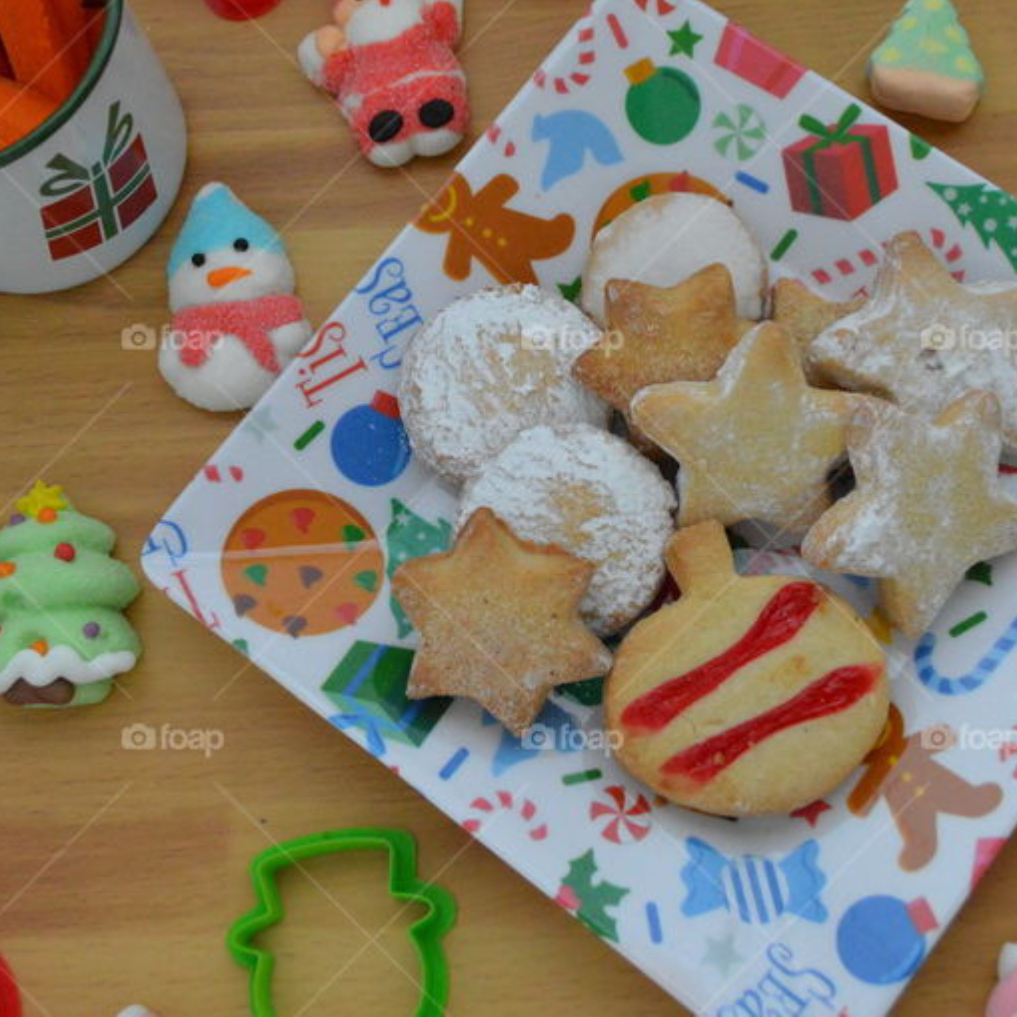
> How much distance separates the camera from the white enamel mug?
Looks like 624 mm.
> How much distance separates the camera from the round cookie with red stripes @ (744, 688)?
Looks like 590 mm.
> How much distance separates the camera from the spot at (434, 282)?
Looks like 639 mm.
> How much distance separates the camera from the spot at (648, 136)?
Looks like 647 mm.
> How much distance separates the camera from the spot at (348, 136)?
Looks like 689 mm.
